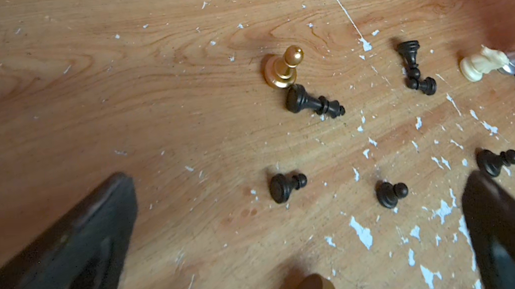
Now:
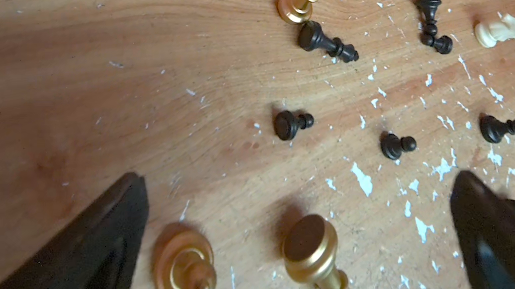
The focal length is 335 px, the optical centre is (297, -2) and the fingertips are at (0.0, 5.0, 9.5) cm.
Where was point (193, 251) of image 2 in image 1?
out of view
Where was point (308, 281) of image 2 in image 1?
out of view
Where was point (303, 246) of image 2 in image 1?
out of view
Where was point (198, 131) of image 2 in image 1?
[198, 205]
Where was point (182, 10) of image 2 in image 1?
[177, 92]
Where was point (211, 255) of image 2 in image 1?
out of view
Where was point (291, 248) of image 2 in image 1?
out of view
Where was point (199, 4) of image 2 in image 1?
[192, 84]
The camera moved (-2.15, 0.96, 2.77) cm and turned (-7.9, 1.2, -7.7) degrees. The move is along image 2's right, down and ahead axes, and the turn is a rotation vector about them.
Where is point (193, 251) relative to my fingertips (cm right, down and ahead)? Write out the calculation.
Same point in image 1: out of view, so can't triangulate
Depth by eye ≈ 14.6 cm
Right of the camera ≈ -4.6 cm
Down from the camera ≈ 10.4 cm
Offset = (right, down, depth) - fingertips = (-4.6, 10.4, 14.6) - (0.0, 5.0, 9.5) = (-4.6, 5.4, 5.1) cm
Between the fingers? no
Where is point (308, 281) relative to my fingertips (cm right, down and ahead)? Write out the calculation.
Same point in image 1: out of view, so can't triangulate
Depth by eye ≈ 15.6 cm
Right of the camera ≈ 0.5 cm
Down from the camera ≈ 12.4 cm
Offset = (right, down, depth) - fingertips = (0.5, 12.4, 15.6) - (0.0, 5.0, 9.5) = (0.5, 7.4, 6.1) cm
Between the fingers? no
